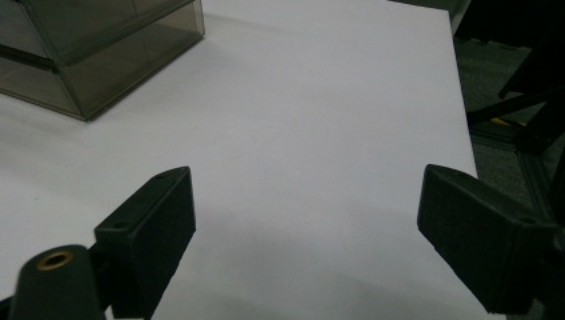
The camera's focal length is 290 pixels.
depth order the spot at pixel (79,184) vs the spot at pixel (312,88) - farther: the spot at pixel (312,88)
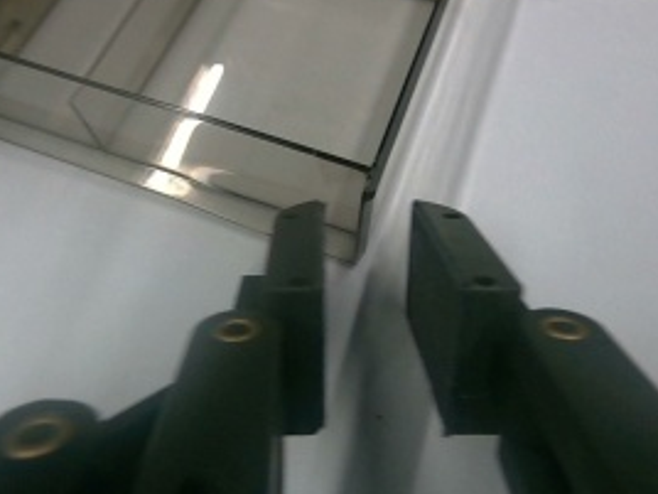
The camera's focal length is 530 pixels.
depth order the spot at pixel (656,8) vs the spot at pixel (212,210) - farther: the spot at pixel (656,8)
